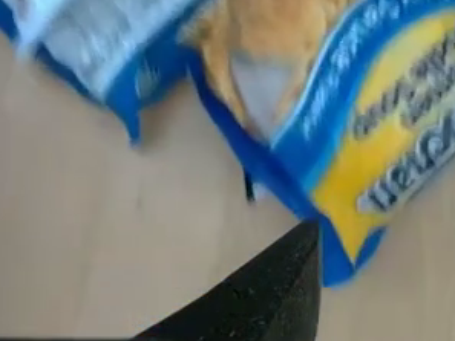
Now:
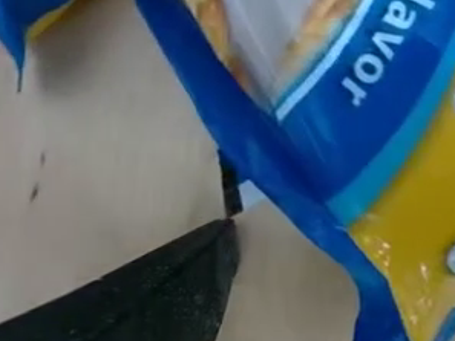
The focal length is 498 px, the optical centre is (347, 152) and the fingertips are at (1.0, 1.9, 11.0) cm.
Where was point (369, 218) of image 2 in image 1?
[317, 190]
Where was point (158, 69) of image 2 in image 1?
[201, 134]
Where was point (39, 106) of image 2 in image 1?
[136, 160]
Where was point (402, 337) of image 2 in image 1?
[341, 248]
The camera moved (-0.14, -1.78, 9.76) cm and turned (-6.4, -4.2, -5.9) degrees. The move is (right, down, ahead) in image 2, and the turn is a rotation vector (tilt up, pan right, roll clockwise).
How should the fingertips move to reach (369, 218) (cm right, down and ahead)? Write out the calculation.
Match in image 1: (317, 190)
Lens distortion: small
Without the rotation = (317, 190) rotated by (6.4, 4.2, 5.9) degrees = (353, 133)
Disparity in y = 133 - 218 = -85 px
Pixels from centre = 133 - 152 = -19 px
Depth = (focal length * move down - pixels from centre * move ahead) / disparity = (498 * (-1.78) - (-19) * 9.76) / (-85) = (-886.44 - (-185.44)) / (-85) = -701 / (-85) = 8.2 cm
Right of the camera = (x - centre x) * depth / focal length = (369 - 347) * 8.2 / 498 = 0.4 cm
Down from the camera = (y - centre y) * depth / focal length = (218 - 152) * 8.2 / 498 = 1.1 cm
From the fingertips = (right, down, depth) - fingertips = (0.4, 1.1, 8.2) - (1.0, 1.9, 11.0) = (-0.6, -0.8, -2.8) cm
Is that point where the fingertips would close? maybe
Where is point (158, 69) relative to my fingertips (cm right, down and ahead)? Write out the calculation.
Match in image 1: (201, 134)
Lens distortion: small
Without the rotation = (201, 134) rotated by (6.4, 4.2, 5.9) degrees = (244, 66)
Disparity in x = 244 - 158 = 86 px
Pixels from centre = 244 - 347 = -103 px
Depth = (focal length * move right - pixels from centre * move ahead) / disparity = (498 * (-0.14) - (-103) * 9.76) / 86 = (-69.72 - (-1005.28)) / 86 = 935.56 / 86 = 10.9 cm
Right of the camera = (x - centre x) * depth / focal length = (158 - 347) * 10.9 / 498 = -4.1 cm
Down from the camera = (y - centre y) * depth / focal length = (69 - 152) * 10.9 / 498 = -1.8 cm
From the fingertips = (right, down, depth) - fingertips = (-4.1, -1.8, 10.9) - (1.0, 1.9, 11.0) = (-5.1, -3.7, -0.1) cm
Is that point where the fingertips would close? no
